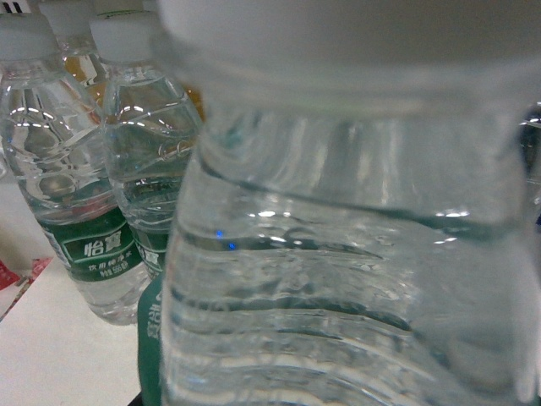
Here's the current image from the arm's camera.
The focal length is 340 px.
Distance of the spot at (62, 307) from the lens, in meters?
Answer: 0.304 m
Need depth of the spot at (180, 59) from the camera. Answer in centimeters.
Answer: 19.9 cm
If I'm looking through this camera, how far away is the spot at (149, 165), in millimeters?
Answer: 185 mm
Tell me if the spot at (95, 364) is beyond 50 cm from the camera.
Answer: Nope
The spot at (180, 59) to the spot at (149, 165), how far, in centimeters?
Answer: 6.7 cm
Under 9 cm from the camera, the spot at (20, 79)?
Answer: Nope
